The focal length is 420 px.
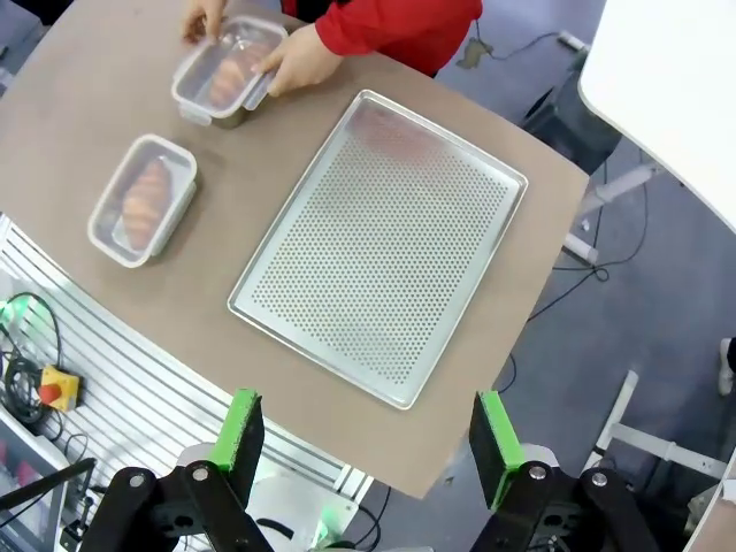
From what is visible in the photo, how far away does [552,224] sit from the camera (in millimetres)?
625

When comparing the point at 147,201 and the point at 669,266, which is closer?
the point at 147,201

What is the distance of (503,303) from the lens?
610mm

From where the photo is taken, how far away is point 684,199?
1584 millimetres

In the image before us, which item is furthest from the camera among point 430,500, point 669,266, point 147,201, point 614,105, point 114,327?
point 669,266

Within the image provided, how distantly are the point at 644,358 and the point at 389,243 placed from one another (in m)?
1.520

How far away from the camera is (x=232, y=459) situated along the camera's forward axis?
0.099 metres

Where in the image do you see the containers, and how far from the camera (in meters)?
(145,199), 0.574 meters

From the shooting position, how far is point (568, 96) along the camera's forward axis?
114.8cm

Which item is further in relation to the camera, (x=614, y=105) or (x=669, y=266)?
(x=669, y=266)

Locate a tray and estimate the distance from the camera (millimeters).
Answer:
(380, 245), 610 millimeters

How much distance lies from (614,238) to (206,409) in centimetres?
163.7

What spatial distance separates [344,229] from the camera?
2.005 feet

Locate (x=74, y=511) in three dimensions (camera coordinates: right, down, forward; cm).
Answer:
(-65.7, 50.5, 66.1)

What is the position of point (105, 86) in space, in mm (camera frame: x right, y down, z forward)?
(-507, -380, 624)

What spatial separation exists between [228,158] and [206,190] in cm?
6.2

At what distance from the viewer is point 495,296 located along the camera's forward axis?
0.610 m

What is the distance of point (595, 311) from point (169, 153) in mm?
1578

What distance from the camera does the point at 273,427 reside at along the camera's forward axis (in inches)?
27.91
